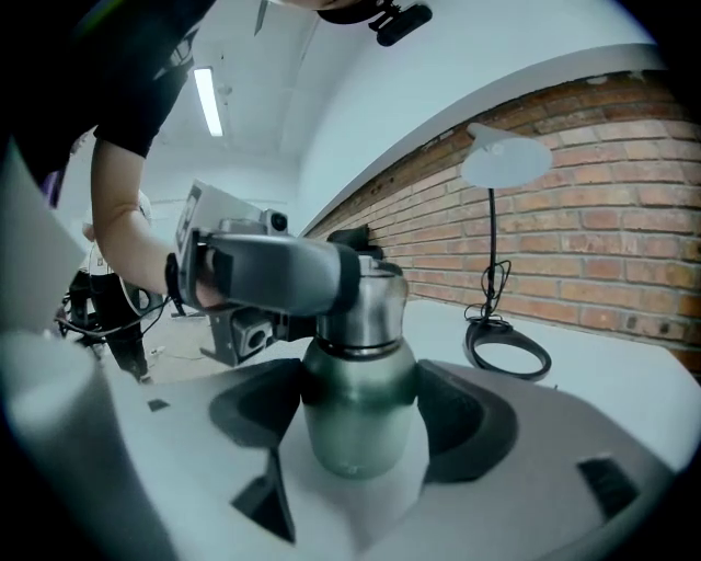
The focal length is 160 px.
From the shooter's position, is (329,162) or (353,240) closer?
(353,240)

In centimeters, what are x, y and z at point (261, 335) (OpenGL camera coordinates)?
(-7.8, -4.9, -11.9)

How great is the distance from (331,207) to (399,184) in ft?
2.832

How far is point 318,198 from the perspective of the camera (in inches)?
66.64

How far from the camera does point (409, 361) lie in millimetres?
75

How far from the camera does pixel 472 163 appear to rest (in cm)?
17.9

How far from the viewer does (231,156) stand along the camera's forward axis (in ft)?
7.686

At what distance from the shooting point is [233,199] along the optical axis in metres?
0.107

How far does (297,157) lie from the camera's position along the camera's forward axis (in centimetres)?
314.6

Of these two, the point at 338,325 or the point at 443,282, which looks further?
the point at 443,282

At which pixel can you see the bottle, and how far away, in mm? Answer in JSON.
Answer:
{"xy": [356, 415], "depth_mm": 63}

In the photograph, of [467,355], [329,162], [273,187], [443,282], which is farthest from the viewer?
[273,187]

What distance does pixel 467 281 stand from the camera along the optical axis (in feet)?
1.684

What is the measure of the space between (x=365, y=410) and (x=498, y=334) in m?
0.328

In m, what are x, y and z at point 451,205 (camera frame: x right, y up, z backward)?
(0.364, 0.269, -0.548)

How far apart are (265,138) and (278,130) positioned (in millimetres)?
349

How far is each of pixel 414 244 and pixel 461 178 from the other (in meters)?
0.344

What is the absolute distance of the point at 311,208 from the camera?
1.954 metres
